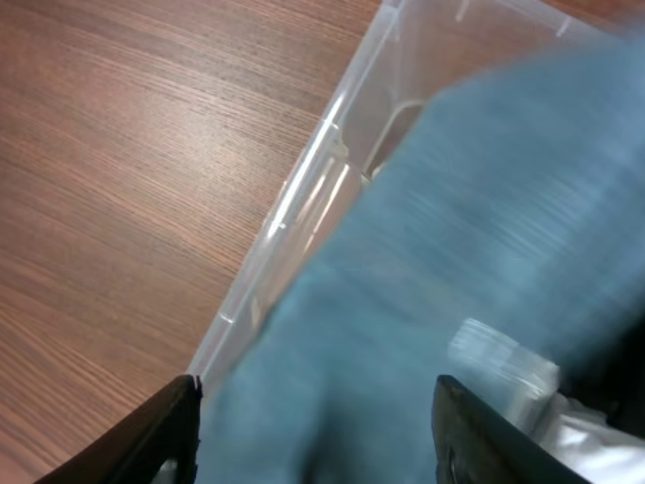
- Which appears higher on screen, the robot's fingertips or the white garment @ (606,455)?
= the robot's fingertips
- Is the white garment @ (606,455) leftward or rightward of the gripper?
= right
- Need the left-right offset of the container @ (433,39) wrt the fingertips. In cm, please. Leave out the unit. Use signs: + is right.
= 8.3
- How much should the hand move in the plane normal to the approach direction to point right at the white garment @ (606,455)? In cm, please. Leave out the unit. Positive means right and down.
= [14.7, 12.2]
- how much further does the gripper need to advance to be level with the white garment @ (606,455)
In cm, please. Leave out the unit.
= 8.0
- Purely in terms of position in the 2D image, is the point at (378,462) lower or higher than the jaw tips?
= lower
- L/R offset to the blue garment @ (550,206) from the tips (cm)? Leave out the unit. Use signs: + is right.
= 10.7
